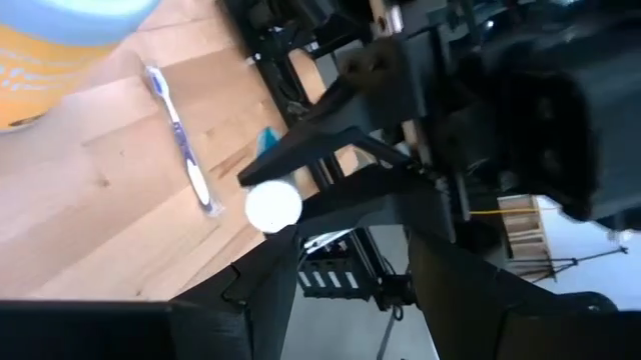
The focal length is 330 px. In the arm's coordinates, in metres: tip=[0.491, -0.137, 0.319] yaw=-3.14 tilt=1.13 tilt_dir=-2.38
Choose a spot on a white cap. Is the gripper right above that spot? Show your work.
White cap: at (272, 201)
Spot straight below the gripper: (29, 270)
Gap right in the image ≈ -0.005 m, after correcting for the viewing angle (in raw pixels, the point is right of the landing spot)
Gap up in the image ≈ 0.017 m
Image right, in the arm's axes = (cos(yaw), sin(yaw)) = (cos(-3.14), sin(-3.14)) = (-1.000, -0.002)
Image up, in the arm's axes = (-sin(yaw), cos(yaw)) = (0.002, -1.000)
Move = gap right × image right + gap up × image up = -0.005 × (-1.000, -0.002) + 0.017 × (0.002, -1.000) = (0.005, -0.017) m
New position = tip + move = (0.491, -0.137) + (0.005, -0.017) = (0.496, -0.154) m
Distance to move = √(0.005² + (-0.017)²) = 0.018 m
Lined up (within 0.02 m)? 0.018 < 0.02, so yes
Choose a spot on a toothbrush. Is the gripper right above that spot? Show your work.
Toothbrush: at (210, 204)
Spot straight below the gripper: (29, 270)
Gap right in the image ≈ 0.165 m
Gap up in the image ≈ 0.093 m
Image right, in the arm's axes = (cos(yaw), sin(yaw)) = (cos(-3.14), sin(-3.14)) = (-1.000, -0.002)
Image up, in the arm's axes = (-sin(yaw), cos(yaw)) = (0.002, -1.000)
Move = gap right × image right + gap up × image up = 0.165 × (-1.000, -0.002) + 0.093 × (0.002, -1.000) = (-0.165, -0.093) m
New position = tip + move = (0.491, -0.137) + (-0.165, -0.093) = (0.326, -0.230) m
Distance to move = √((-0.165)² + (-0.093)²) = 0.189 m
Lined up (within 0.02 m)? 0.189 ≥ 0.02, so no
